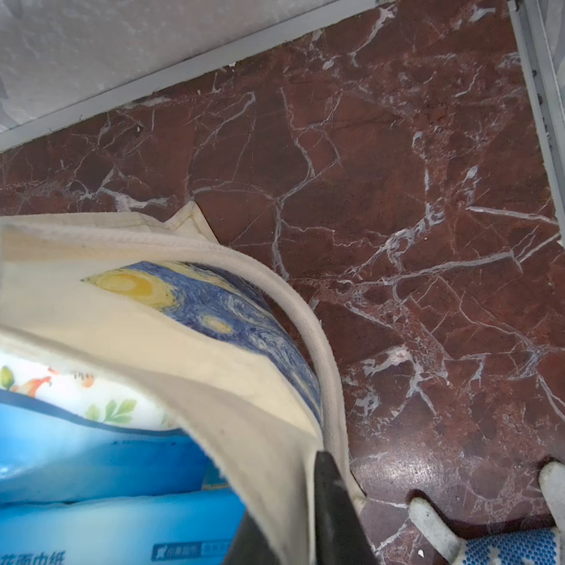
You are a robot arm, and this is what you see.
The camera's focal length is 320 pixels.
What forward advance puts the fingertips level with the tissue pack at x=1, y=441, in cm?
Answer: 2.2
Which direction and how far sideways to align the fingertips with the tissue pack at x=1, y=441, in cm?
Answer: 11.7 to the left
